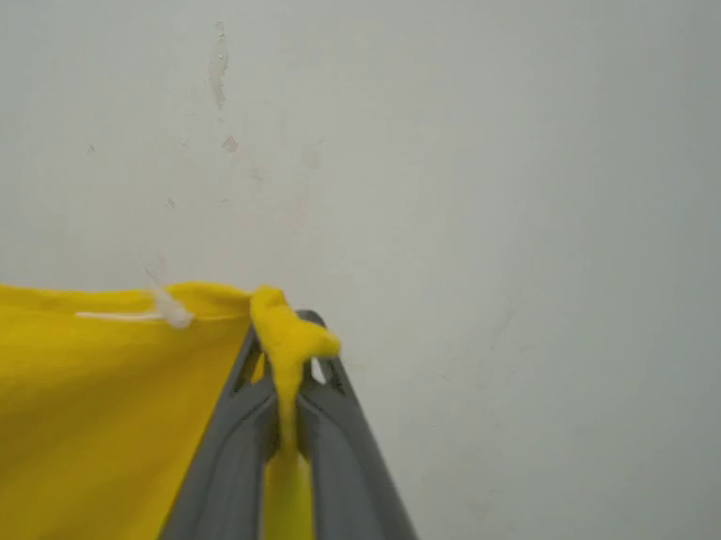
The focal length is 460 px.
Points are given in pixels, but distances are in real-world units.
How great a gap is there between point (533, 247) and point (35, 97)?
596 millimetres

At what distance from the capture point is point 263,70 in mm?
476

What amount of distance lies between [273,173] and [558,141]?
0.279 meters

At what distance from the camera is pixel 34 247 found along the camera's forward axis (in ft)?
1.779

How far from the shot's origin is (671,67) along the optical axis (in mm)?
439

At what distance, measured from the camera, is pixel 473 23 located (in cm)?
45.0

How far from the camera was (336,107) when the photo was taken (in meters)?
0.473

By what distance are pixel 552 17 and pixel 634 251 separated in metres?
0.227

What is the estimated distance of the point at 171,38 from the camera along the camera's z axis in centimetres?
48.3

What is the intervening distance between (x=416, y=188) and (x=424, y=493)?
33.0 centimetres

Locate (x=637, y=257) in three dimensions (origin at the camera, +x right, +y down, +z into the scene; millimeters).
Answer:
(250, -11, 459)

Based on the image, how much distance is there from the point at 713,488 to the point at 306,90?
0.553 meters

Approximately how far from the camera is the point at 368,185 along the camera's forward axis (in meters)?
0.480

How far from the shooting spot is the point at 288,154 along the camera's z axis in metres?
0.485

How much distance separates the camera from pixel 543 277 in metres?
0.471

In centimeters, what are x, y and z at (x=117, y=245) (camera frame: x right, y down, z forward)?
(-29.3, -2.9, 52.3)

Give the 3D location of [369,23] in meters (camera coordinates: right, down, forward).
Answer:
(0.008, -0.245, 0.459)

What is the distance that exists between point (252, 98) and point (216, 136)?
0.188 ft
